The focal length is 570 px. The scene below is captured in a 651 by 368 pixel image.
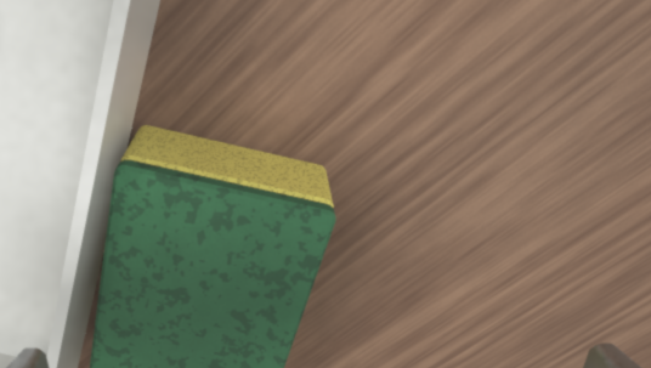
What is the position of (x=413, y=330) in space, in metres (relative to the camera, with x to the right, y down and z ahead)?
(0.035, 0.059, 0.230)

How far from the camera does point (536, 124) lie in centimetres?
19.6

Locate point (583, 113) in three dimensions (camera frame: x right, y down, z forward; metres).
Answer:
(0.083, -0.022, 0.195)

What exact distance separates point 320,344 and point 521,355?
0.084m

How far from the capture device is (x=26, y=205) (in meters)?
0.188

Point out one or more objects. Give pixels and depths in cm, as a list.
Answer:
- sponge [204,281]: 16.9 cm

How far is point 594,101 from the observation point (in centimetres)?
19.4

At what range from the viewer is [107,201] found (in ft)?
0.570

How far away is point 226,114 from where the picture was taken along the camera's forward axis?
0.184m

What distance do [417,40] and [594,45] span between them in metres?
0.054

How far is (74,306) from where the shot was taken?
0.545ft

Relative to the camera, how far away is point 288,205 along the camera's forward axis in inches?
6.33

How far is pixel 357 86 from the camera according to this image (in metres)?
0.184
